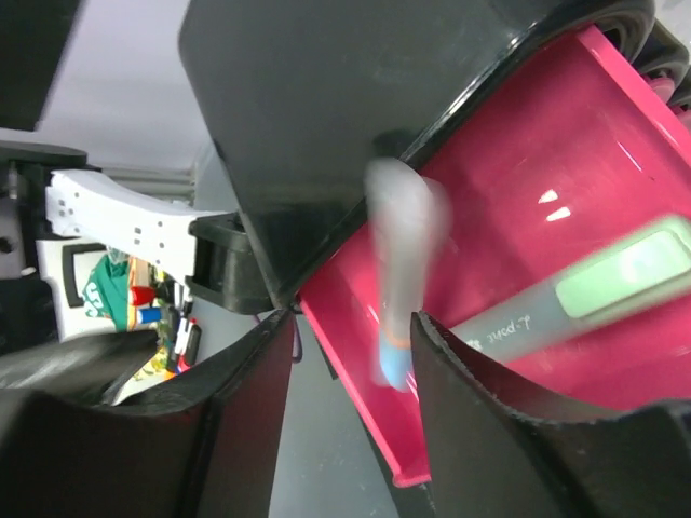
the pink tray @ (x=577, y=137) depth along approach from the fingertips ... 5cm.
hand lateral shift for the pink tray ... 8cm to the right.
